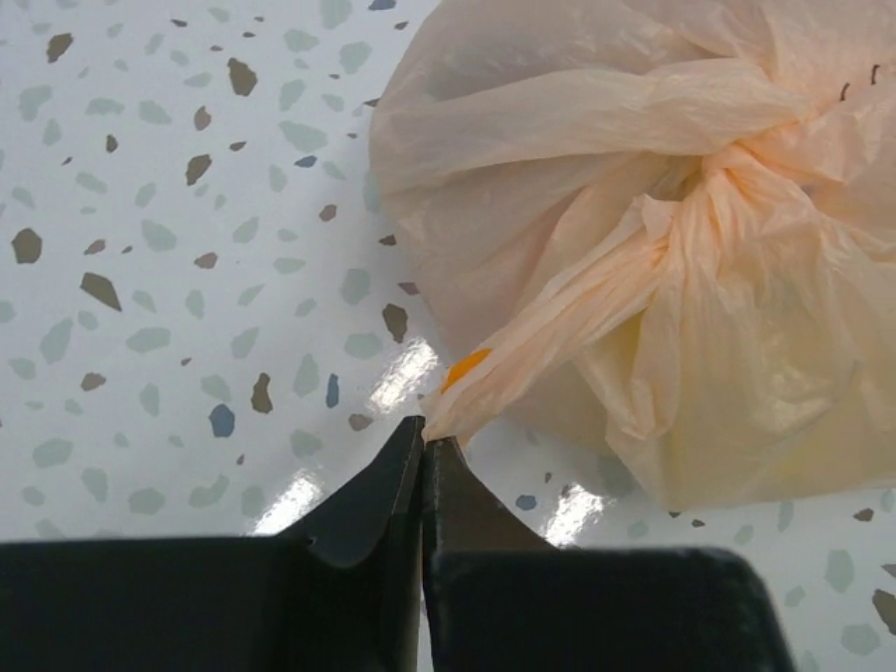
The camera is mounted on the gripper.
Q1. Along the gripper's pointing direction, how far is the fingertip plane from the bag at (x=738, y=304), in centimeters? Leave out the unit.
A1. 3.0

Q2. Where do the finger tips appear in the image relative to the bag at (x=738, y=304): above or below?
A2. below

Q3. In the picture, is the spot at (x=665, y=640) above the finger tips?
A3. no

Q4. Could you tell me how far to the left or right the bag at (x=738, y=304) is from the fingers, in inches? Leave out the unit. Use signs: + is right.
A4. 3.5

